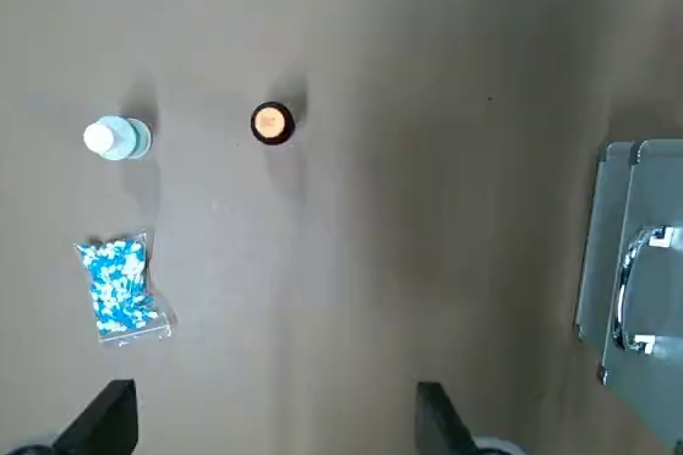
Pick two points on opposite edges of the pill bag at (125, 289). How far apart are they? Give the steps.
Real span ~ 12.6 cm
Opposite edges: (113, 240), (138, 336)
Span in pixels = sqrt((138 - 113)**2 + (336 - 240)**2) = 99 px
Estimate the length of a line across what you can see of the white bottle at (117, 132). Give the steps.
Real span ~ 4.4 cm
Opposite edges: (117, 116), (117, 159)
Span in pixels = 159 - 116 = 43 px
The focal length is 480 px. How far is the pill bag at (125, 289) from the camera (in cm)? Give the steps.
Distance from the camera = focal length * real span / span in pixels = 480 * 12.6 / 99 = 61.1 cm
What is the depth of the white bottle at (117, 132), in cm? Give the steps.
Distance from the camera = focal length * real span / span in pixels = 480 * 4.4 / 43 = 49.1 cm
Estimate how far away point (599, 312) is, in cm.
53.9
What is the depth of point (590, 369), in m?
0.615
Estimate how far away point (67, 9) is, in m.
0.531
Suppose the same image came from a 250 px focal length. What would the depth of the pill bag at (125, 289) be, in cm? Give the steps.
Distance from the camera = focal length * real span / span in pixels = 250 * 12.6 / 99 = 31.8 cm
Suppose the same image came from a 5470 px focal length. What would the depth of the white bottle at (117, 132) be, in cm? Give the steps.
Distance from the camera = focal length * real span / span in pixels = 5470 * 4.4 / 43 = 559.7 cm
